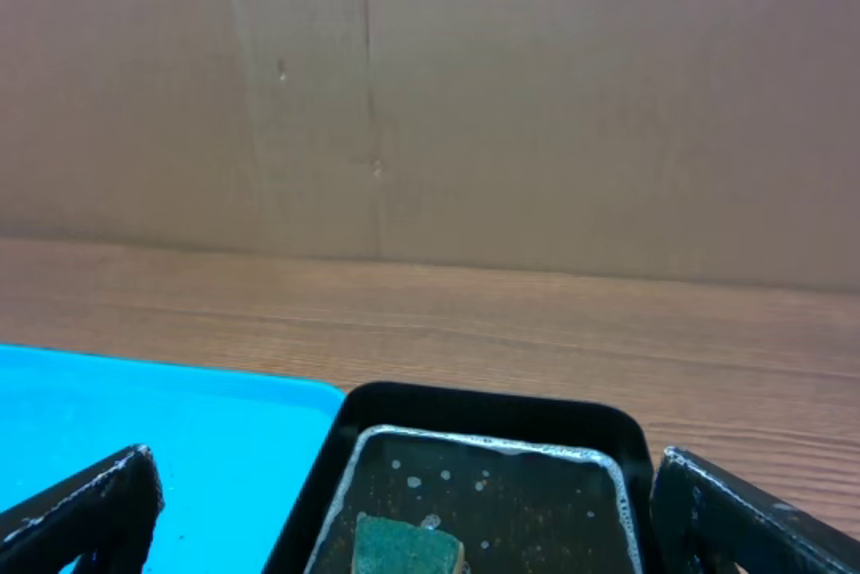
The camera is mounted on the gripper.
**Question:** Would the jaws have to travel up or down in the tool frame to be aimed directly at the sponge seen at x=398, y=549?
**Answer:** down

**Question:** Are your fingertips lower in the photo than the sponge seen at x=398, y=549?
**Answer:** no

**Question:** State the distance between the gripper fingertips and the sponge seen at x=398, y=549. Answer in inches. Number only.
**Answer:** 7.2

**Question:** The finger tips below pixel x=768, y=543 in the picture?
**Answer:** no

